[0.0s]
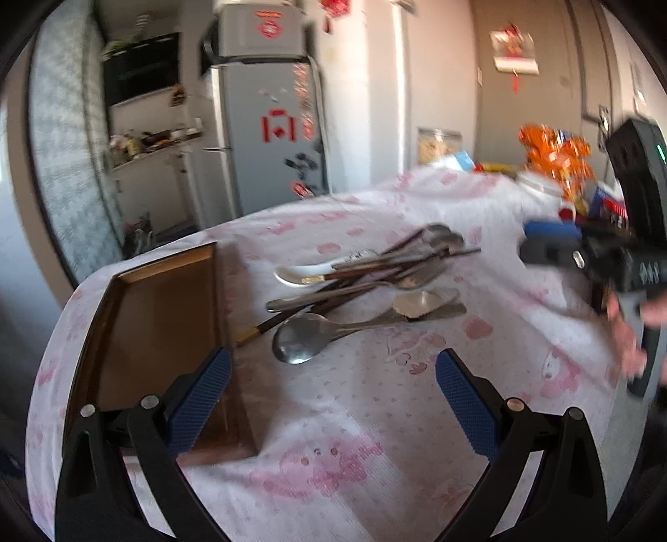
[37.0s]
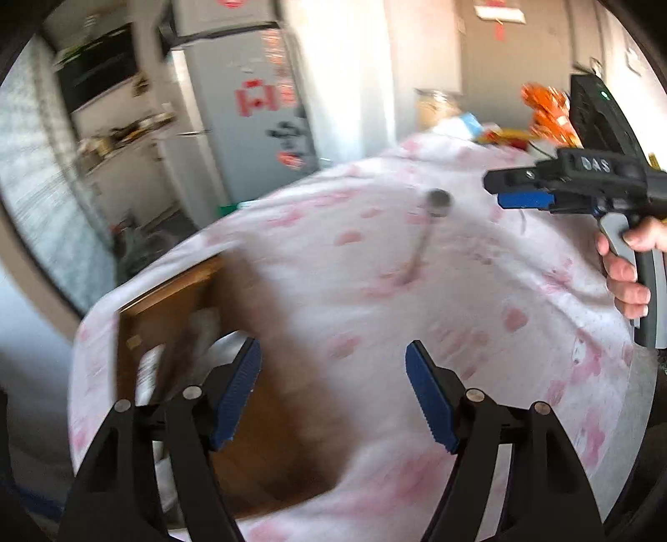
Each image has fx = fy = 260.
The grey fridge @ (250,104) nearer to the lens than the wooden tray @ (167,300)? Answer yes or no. No
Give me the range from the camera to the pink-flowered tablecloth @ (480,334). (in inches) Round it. Depth: 8 inches.
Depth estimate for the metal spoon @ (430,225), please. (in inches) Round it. Around 12 inches.
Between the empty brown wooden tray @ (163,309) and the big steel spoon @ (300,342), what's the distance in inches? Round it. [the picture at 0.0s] Best guess: 7 inches.
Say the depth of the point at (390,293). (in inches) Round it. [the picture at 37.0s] 10 inches from the camera.
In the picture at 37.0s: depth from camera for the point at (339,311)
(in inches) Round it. It's roughly 10 inches from the lens.
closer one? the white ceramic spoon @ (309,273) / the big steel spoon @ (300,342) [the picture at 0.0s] The big steel spoon is in front.
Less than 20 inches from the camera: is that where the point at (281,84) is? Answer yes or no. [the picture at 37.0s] No
